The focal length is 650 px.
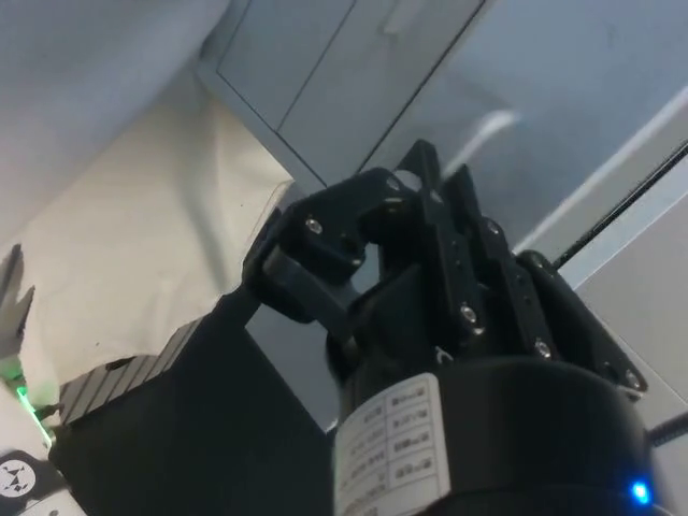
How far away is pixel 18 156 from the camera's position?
47.8 cm

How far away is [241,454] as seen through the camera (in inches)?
45.30

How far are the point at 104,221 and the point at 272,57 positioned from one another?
9.85 inches

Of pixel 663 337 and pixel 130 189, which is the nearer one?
pixel 130 189

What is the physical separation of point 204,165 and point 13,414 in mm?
326

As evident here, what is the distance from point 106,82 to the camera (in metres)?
0.479

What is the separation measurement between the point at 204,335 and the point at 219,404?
0.421 feet

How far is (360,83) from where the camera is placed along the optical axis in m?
0.477

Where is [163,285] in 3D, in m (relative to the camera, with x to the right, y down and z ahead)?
(-0.239, 0.020, 0.861)

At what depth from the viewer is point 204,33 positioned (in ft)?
1.651

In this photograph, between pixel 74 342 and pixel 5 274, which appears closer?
pixel 5 274

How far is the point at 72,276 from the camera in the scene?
0.677 meters

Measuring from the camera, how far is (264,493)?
1131 millimetres

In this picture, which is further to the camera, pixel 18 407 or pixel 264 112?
pixel 18 407

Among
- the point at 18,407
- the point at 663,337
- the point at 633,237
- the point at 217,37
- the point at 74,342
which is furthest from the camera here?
the point at 663,337

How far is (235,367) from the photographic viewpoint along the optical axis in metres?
1.224

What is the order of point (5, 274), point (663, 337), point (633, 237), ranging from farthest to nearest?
point (663, 337)
point (5, 274)
point (633, 237)

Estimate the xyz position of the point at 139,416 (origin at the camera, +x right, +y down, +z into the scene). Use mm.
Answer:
(-355, 252, 1128)

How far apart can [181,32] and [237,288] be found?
0.677 meters

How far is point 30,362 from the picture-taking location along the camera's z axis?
67.1cm

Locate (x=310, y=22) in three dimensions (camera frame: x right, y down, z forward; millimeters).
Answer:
(-26, -183, 485)

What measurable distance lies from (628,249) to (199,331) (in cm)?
81.6

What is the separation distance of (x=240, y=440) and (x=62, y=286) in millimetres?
573
